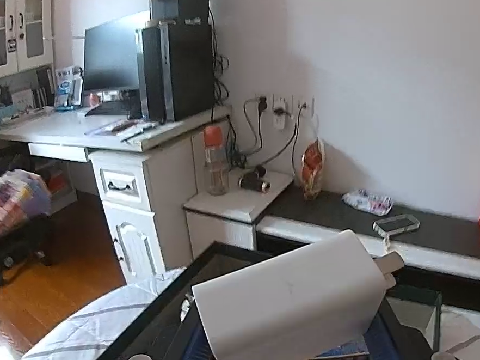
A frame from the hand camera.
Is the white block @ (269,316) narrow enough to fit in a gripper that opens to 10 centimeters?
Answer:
yes
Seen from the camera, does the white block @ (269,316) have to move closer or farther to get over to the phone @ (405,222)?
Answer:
farther
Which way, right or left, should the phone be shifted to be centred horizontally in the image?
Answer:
left
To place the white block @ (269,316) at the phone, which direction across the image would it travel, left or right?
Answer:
right
